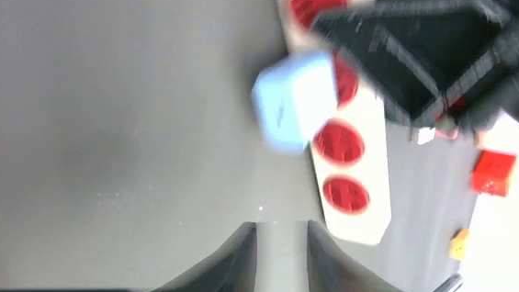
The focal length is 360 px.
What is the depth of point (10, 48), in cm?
12.7
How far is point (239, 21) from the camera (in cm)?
19.6
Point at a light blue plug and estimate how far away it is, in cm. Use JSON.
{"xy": [295, 92], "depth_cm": 17.7}
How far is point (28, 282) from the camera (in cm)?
15.0
